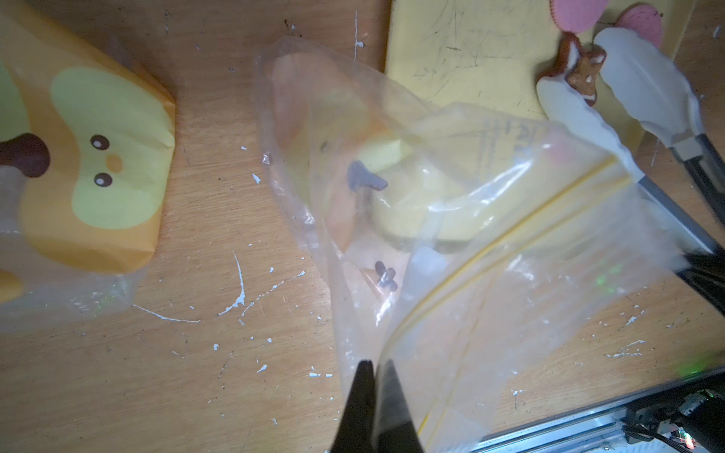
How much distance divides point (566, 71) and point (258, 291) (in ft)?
0.953

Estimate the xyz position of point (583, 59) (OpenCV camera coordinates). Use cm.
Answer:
(15.8, -11.8, 18.7)

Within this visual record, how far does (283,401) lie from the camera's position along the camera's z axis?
10.10 inches

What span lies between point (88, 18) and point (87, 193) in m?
0.095

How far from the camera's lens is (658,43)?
199mm

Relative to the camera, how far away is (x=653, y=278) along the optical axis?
0.287 meters

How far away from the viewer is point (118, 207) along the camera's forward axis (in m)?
0.154

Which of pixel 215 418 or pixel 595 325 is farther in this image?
pixel 595 325

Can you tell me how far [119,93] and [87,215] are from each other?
66 mm

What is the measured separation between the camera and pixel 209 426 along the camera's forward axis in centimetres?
25.1

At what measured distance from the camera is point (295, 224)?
20.0 centimetres

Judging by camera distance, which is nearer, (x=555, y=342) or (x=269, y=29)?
(x=269, y=29)

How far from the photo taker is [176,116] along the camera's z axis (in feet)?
0.550

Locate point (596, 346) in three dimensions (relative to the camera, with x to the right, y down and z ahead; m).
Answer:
(0.278, 0.135, 0.310)

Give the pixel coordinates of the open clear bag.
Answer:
(451, 243)

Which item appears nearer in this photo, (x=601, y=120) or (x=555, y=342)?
(x=601, y=120)

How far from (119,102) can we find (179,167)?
0.156 feet

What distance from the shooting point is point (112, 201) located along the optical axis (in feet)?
0.493
